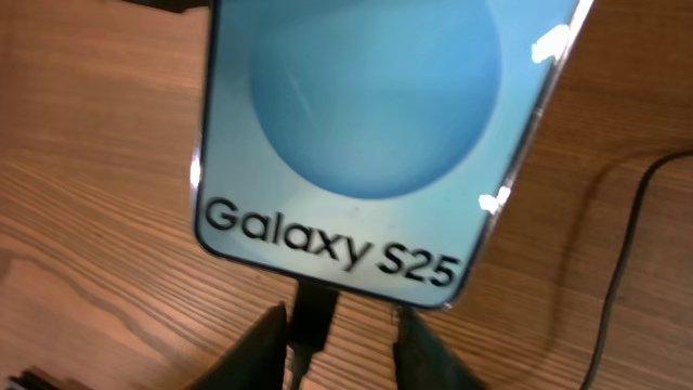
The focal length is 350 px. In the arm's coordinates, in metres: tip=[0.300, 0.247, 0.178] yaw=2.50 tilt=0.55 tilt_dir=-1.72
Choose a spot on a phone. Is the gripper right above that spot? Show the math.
Phone: pixel (376, 96)
Spot straight below the gripper: (411, 250)
Gap right in the picture ≈ 0.014 m, after correcting for the viewing angle (in raw pixels, the point is left of the landing spot)
Gap up in the picture ≈ 0.054 m
Picture right, in the arm's axes = (cos(yaw), sin(yaw)) = (cos(2.50), sin(2.50)) = (-0.801, 0.598)
Picture up, in the arm's axes = (-sin(yaw), cos(yaw)) = (-0.598, -0.801)
Move = gap right · picture right + gap up · picture up = 0.014 · (-0.801, 0.598) + 0.054 · (-0.598, -0.801) = (-0.044, -0.035) m
Goal = tip + move = (0.300, 0.247) + (-0.044, -0.035) = (0.256, 0.212) m
Length of the move = √((-0.044)² + (-0.035)²) = 0.056 m
Lined up (within 0.02 m)? 0.056 ≥ 0.02, so no
